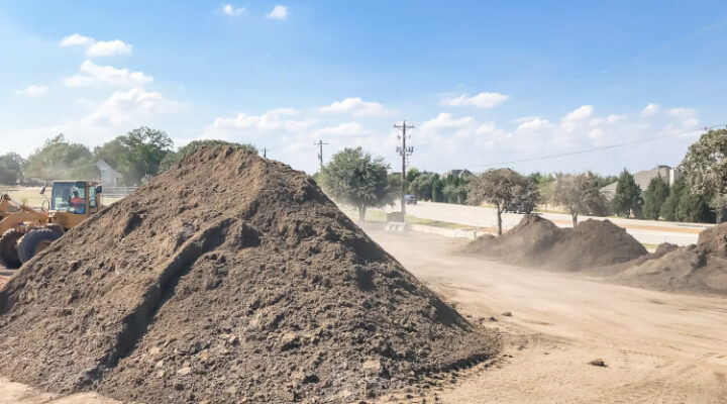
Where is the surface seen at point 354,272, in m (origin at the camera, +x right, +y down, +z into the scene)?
(-0.15, 1.19, 8.80)

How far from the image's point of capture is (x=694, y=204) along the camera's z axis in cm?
4044

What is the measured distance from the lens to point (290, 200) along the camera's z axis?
1041 centimetres

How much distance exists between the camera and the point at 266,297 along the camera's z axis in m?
7.93

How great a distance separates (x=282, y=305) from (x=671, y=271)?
14.4 m

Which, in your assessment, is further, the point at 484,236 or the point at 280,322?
the point at 484,236

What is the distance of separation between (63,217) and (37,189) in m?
53.8

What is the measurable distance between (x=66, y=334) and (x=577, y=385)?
7.54 m

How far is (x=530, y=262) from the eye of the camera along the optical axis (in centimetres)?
2114

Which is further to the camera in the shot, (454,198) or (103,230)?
(454,198)

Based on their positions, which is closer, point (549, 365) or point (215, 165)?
point (549, 365)

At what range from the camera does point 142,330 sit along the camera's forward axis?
768 cm

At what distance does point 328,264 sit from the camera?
883 centimetres

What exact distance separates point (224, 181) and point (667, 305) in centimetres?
1174

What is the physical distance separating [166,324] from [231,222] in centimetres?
237

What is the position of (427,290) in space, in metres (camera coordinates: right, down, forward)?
(1.23, 1.69, 9.91)

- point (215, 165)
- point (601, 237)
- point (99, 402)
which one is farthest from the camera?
point (601, 237)

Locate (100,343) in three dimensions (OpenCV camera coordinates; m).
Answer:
(-3.78, 2.04, 7.43)

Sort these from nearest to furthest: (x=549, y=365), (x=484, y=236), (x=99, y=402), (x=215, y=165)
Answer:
(x=99, y=402)
(x=549, y=365)
(x=215, y=165)
(x=484, y=236)

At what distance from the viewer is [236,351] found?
23.2 ft

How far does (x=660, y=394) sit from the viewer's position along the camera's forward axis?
706 centimetres

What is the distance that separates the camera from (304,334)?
7.34 metres

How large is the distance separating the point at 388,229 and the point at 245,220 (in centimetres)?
2469
